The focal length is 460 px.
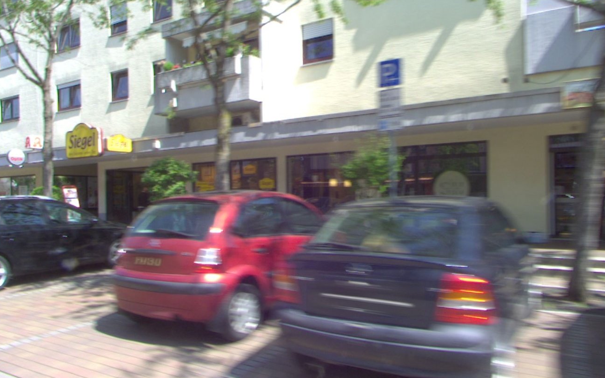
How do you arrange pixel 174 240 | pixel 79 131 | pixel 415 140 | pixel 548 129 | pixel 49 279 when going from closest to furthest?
1. pixel 174 240
2. pixel 49 279
3. pixel 548 129
4. pixel 415 140
5. pixel 79 131

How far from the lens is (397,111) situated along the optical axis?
7.29 meters

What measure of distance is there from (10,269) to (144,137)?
36.9 feet

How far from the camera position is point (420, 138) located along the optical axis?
12.5m

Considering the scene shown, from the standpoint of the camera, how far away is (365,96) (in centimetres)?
1342

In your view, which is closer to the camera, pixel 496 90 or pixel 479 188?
pixel 496 90

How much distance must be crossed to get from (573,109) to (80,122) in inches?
762

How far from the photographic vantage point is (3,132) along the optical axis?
952 inches

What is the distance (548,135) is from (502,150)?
1.05m

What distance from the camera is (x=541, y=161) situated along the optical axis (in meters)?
11.0

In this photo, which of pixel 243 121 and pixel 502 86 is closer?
pixel 502 86

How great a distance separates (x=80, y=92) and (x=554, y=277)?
20.9m

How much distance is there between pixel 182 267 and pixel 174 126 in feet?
41.9

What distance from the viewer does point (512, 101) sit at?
9416mm

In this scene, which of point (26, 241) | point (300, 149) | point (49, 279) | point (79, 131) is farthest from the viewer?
point (79, 131)

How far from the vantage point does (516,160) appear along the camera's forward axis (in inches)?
445

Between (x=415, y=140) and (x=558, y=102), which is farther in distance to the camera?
(x=415, y=140)

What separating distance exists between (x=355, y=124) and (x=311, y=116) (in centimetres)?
329

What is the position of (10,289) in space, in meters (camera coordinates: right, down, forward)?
(-4.82, 1.60, 7.48)

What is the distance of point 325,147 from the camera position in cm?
1408

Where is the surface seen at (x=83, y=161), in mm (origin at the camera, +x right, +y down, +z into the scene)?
(-9342, -1121, 19433)

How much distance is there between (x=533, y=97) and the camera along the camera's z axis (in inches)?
363

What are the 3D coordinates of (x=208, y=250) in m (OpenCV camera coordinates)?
(-0.91, 0.57, 4.42)
